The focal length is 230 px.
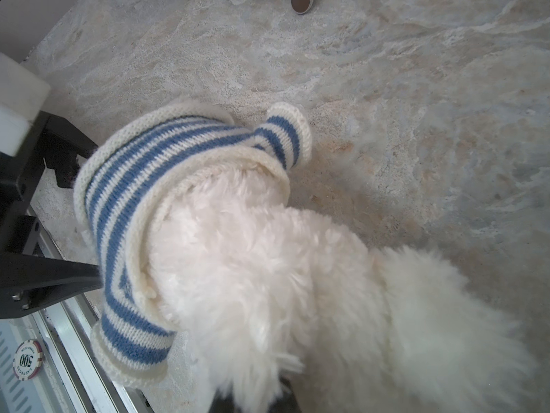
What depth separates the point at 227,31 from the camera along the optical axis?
0.34m

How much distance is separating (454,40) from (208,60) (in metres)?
0.28

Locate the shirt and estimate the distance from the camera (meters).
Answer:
[130,186], 0.103 meters

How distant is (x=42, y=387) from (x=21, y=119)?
294mm

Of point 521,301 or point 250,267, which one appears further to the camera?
point 521,301

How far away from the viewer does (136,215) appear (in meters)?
0.09

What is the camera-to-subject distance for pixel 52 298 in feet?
0.48

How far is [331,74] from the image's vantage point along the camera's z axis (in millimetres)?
290

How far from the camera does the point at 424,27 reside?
0.29 metres

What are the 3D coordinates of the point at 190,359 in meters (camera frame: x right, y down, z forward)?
(-0.085, 0.144, 0.217)

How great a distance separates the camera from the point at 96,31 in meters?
0.39

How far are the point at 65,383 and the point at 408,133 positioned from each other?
1.460 ft

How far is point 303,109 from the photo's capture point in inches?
11.10

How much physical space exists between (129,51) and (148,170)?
374 mm

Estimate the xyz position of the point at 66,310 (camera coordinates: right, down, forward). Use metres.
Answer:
(-0.256, 0.119, 0.249)

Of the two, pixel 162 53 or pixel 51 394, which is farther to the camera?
pixel 162 53

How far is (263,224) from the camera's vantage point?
0.09 meters

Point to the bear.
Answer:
(269, 286)

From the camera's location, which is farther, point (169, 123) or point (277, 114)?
point (277, 114)
